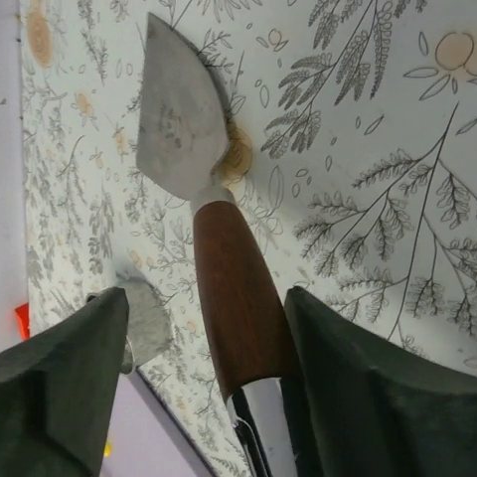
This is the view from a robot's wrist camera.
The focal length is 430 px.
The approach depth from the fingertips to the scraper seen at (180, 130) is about 11.0 centimetres.
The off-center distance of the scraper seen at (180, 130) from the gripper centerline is 1.4 centimetres left.
